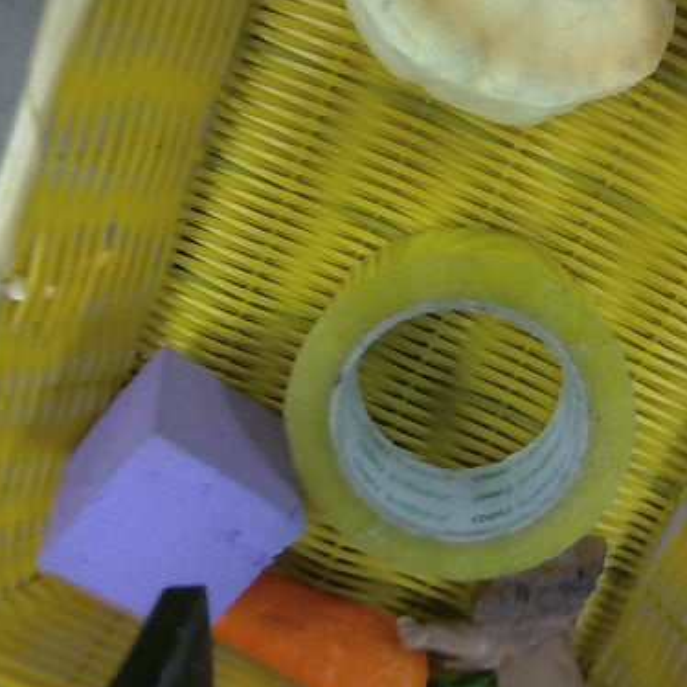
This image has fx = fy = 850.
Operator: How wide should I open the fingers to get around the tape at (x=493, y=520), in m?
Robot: 0.113
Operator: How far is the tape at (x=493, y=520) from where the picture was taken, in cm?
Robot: 29.4
